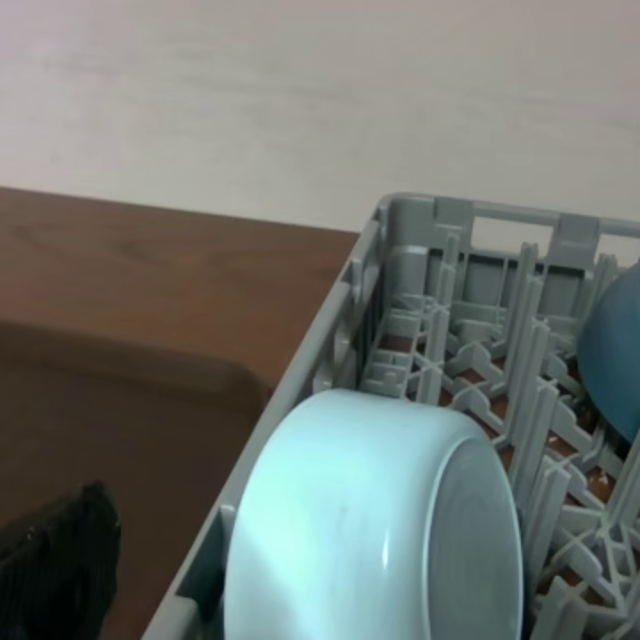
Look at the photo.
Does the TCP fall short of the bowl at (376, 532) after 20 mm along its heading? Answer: yep
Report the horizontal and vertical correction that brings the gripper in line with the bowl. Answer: 3 mm to the left, then 38 mm down
